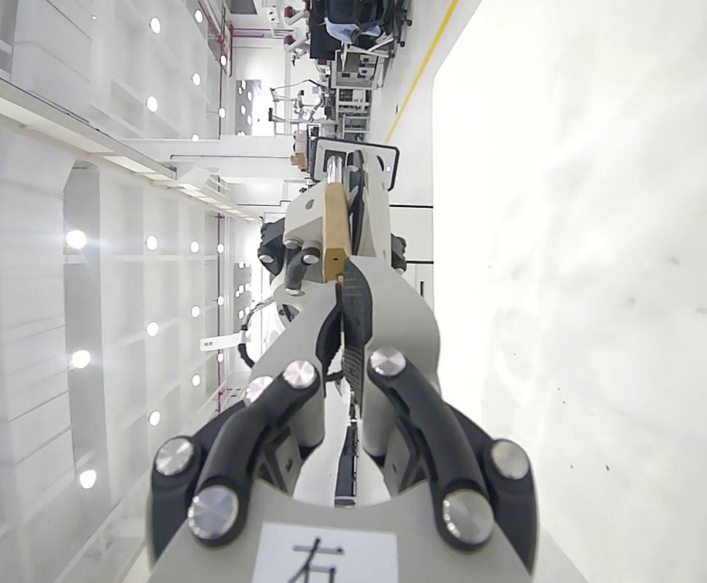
3D dist the surface at <82, 246> to the surface at <615, 1> (millimeters)	4217
camera depth of the surface at <83, 188> (millimeters)	3245
distance from camera to the surface at <580, 112> (millimeters)	249
straight-line distance the surface at <465, 249> to the surface at <83, 188> (millimeters)	4136
farther from camera (the surface at <137, 381> vs the surface at <82, 246>)	surface at <137, 381>
the surface at <465, 249> depth estimate (millimeters)	481
the surface at <493, 125> camera distance (millimeters)	379
